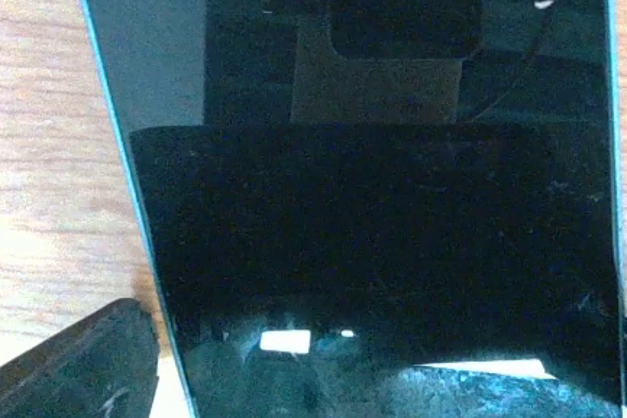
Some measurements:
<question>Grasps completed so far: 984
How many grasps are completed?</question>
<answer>984 grasps</answer>
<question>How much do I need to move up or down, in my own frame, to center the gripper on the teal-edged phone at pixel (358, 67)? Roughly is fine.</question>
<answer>up: 4 cm</answer>
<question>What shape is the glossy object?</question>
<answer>It is a flat rectangle.</answer>
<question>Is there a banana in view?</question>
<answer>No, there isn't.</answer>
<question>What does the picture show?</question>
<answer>A dark, glossy flat panel with a teal edge, possibly a phone or tablet, lies on a light wood-grain surface with a dark gripper finger at the lower left.</answer>
